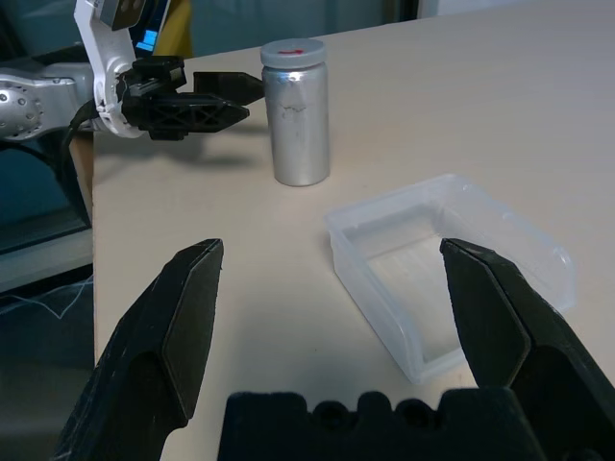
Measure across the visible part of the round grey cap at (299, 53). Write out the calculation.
Real size ≈ 5.0 cm
Edges: (260, 53), (325, 53)
Size in pixels = 325 − 260 = 65 px
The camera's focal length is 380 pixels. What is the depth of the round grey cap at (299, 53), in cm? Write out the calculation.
Depth = focal length × real size ÷ size in pixels = 380 × 5.0 ÷ 65 = 29.2 cm
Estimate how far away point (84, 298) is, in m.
1.325
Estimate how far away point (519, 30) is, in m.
0.730
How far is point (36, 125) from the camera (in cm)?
33.1
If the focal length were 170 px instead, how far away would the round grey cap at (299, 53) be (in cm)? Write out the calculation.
Depth = focal length × real size ÷ size in pixels = 170 × 5.0 ÷ 65 = 13.1 cm
